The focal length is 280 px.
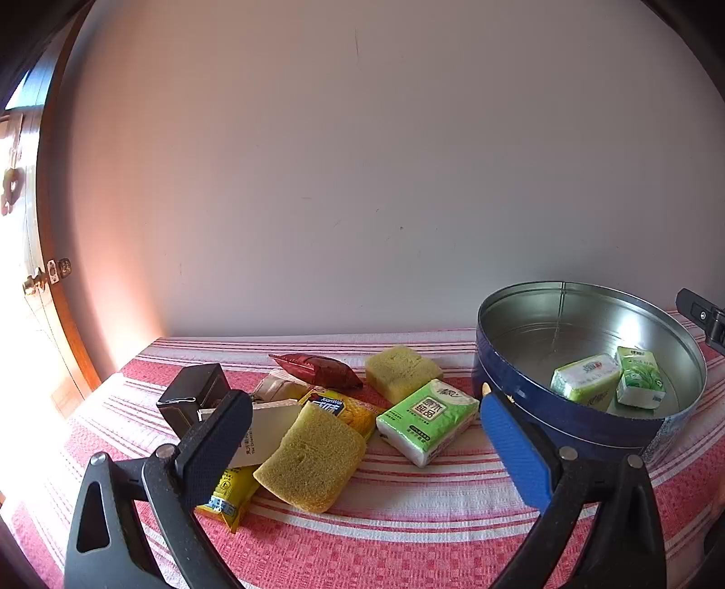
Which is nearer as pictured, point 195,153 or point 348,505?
point 348,505

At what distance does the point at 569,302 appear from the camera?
29.0cm

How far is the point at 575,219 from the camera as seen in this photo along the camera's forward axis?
0.915 feet

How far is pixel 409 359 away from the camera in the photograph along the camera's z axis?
261 millimetres

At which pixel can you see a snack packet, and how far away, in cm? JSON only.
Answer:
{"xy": [317, 369], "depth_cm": 22.1}

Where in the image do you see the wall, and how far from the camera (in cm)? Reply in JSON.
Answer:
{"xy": [363, 181], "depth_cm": 29.6}

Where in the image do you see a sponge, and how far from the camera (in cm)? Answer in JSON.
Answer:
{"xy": [401, 372], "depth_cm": 24.3}

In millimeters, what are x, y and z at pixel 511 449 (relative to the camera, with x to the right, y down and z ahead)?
(49, 47, 76)

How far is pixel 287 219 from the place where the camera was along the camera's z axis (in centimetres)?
33.2

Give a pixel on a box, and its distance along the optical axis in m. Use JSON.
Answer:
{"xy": [193, 394], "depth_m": 0.181}

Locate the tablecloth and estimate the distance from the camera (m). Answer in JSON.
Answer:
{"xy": [408, 512], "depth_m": 0.137}

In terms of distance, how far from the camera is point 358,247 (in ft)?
1.09

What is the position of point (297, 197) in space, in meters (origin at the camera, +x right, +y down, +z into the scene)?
(-0.085, -0.140, 0.317)

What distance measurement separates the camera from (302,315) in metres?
0.39

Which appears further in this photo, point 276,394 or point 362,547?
point 276,394

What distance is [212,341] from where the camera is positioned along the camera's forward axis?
0.39 m

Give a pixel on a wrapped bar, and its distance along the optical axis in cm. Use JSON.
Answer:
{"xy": [236, 494], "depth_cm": 13.4}

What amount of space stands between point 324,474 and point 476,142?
346mm

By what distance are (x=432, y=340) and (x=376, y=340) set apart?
0.229ft

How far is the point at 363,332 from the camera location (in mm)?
382

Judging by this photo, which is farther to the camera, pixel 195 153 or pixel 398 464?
pixel 195 153

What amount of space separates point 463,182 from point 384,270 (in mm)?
144

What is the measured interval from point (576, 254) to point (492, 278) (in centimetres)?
13.9
